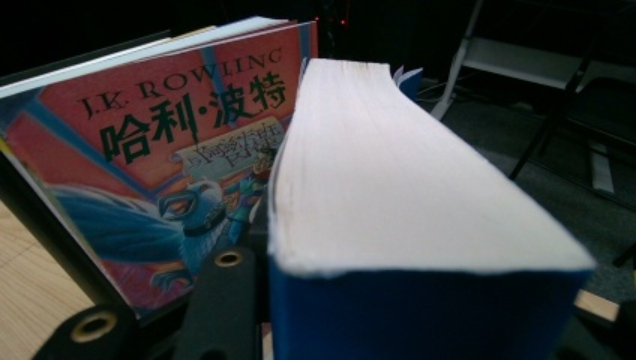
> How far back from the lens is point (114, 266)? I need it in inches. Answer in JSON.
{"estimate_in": 7.1}
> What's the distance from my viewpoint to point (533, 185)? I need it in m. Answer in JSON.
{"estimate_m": 1.409}
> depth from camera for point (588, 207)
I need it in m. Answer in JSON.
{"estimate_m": 1.321}
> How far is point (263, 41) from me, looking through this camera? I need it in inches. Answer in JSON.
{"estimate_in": 7.6}
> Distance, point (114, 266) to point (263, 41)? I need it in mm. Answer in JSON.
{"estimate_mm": 153}
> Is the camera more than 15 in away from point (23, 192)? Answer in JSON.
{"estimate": false}
